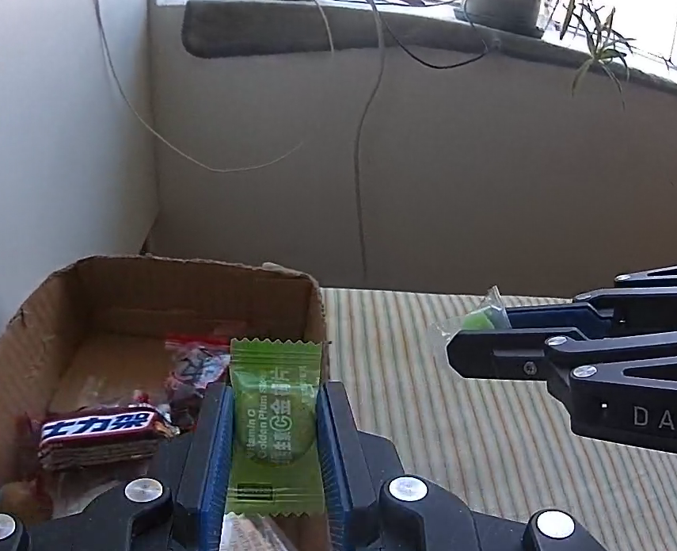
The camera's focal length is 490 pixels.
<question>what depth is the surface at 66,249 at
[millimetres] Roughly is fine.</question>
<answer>~381mm</answer>
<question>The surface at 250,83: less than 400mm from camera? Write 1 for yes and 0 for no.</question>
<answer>0</answer>
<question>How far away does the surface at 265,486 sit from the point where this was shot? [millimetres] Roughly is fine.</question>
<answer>~106mm</answer>
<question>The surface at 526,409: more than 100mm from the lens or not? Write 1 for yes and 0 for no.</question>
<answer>1</answer>
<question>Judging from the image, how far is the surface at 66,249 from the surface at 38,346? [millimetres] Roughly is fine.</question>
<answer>~162mm</answer>
